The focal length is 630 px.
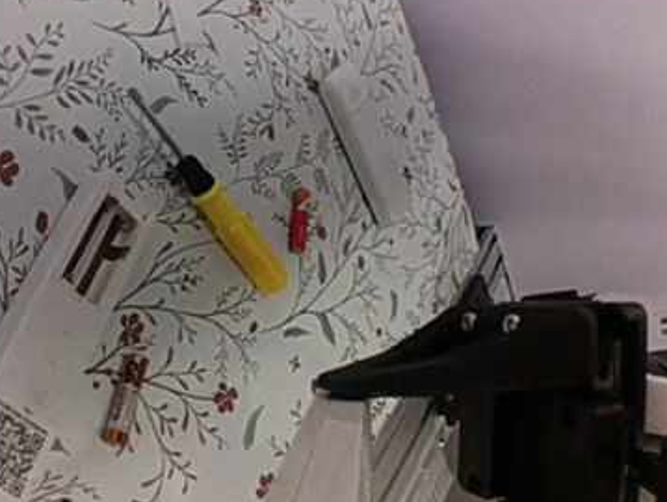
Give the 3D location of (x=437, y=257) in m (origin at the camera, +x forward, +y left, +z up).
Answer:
(0.626, -0.103, -0.007)

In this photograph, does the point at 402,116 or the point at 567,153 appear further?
the point at 567,153

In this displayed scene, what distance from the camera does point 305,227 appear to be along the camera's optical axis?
41.2cm

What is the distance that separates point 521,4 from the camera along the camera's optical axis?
2.188 feet

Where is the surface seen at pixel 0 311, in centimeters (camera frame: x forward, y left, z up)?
(22.6, 13.1, -2.5)

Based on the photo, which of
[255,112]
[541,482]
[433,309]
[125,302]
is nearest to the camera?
[541,482]

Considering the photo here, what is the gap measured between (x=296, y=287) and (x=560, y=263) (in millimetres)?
504

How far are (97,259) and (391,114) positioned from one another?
39.4cm

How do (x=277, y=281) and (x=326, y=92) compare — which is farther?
(x=326, y=92)

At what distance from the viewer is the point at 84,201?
252 millimetres

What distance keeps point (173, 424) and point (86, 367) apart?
0.196ft

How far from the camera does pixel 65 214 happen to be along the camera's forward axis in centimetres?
25.2

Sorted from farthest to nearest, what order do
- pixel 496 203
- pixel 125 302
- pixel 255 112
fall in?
pixel 496 203 → pixel 255 112 → pixel 125 302

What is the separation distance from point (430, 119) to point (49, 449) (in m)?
0.556

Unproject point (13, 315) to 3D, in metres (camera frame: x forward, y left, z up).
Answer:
(0.219, 0.121, -0.025)

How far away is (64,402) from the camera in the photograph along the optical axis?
223 mm

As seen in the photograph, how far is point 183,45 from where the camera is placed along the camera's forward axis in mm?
346

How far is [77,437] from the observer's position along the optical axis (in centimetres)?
24.7

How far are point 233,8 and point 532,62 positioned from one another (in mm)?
423

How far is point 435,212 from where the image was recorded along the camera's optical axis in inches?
25.21

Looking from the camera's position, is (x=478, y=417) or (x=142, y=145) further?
(x=142, y=145)

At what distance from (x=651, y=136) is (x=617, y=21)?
140 millimetres

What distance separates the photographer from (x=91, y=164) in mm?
278
